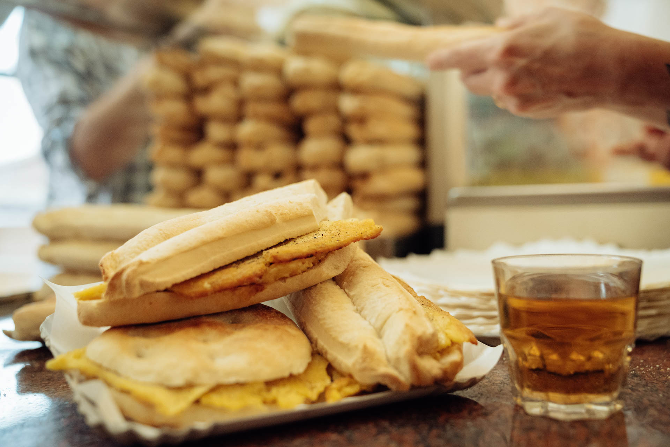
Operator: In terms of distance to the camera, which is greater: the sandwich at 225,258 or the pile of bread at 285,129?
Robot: the pile of bread
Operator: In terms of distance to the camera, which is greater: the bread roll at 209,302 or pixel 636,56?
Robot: pixel 636,56
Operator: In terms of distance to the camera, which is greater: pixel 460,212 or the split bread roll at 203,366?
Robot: pixel 460,212
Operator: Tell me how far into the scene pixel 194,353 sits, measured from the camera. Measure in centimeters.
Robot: about 34 cm
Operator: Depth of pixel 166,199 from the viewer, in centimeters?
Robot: about 131 cm
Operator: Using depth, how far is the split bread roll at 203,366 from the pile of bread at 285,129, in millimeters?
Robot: about 993 mm
